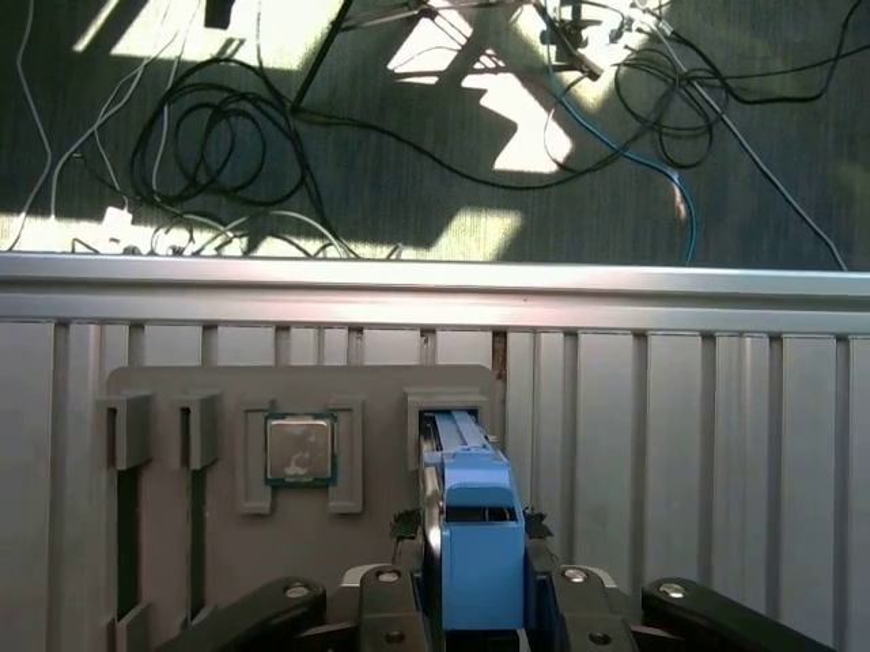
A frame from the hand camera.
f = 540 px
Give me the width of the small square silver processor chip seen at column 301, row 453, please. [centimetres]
The small square silver processor chip seen at column 301, row 453: about 3.5 centimetres.
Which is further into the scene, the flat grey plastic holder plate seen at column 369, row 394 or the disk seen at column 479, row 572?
The flat grey plastic holder plate, I'd say.
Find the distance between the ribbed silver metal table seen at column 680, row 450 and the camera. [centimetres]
That's 30.0 centimetres.
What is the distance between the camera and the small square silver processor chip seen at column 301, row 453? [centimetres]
27.2 centimetres or so.
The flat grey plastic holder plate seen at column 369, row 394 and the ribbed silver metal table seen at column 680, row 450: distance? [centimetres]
Around 17.6 centimetres.
